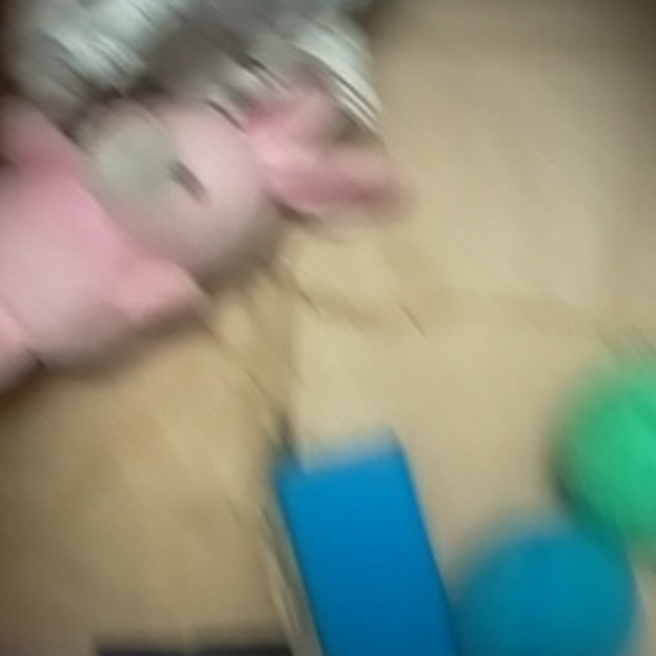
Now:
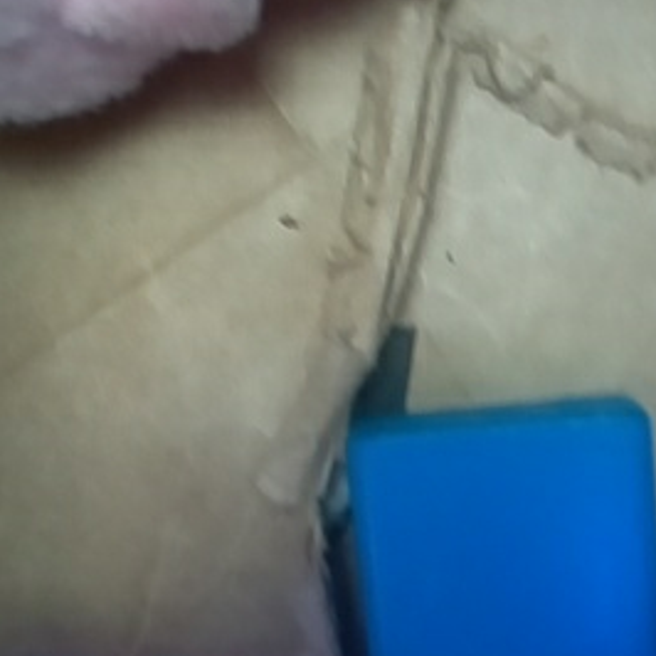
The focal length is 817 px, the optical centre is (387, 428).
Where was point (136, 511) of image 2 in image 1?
[171, 538]
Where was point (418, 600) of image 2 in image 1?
[317, 542]
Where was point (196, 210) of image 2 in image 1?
[180, 385]
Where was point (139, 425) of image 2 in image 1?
[166, 494]
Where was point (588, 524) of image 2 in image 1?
[385, 493]
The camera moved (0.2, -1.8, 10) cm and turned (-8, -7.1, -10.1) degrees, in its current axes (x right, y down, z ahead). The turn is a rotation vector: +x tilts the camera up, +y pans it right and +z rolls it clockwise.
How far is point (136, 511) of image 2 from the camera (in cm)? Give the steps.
In image 1: (171, 538)
Lens distortion: small
Without the rotation = (171, 538) rotated by (8, 7.1, 10.1) degrees = (272, 393)
Disparity in x = 272 - 136 = 136 px
Pixels from centre = 272 - 387 = -115 px
Depth = (focal length * move right - pixels from centre * move ahead) / disparity = (817 * 0.2 - (-115) * 10) / 136 = (163.4 - (-1150)) / 136 = 1313.4 / 136 = 9.7 cm
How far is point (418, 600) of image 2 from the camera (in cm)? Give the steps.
In image 1: (317, 542)
Lens distortion: small
Without the rotation = (317, 542) rotated by (8, 7.1, 10.1) degrees = (410, 422)
Disparity in y = 422 - 600 = -178 px
Pixels from centre = 422 - 428 = -6 px
Depth = (focal length * move down - pixels from centre * move ahead) / disparity = (817 * (-1.8) - (-6) * 10) / (-178) = (-1470.6 - (-60)) / (-178) = -1410.6 / (-178) = 7.9 cm
